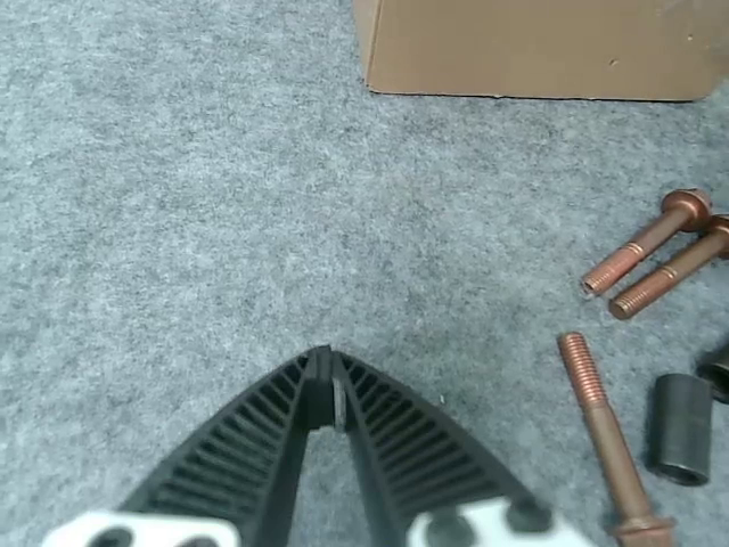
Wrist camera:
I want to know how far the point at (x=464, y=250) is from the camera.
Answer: roughly 21.5 cm
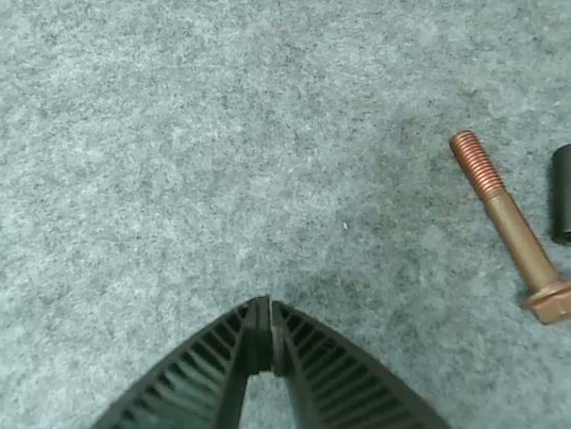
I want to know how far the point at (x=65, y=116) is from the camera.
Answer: roughly 20.1 cm
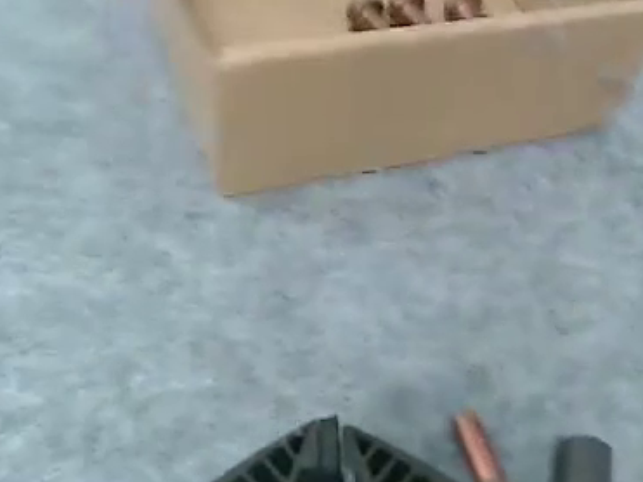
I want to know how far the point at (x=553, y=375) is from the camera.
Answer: roughly 28.0 cm
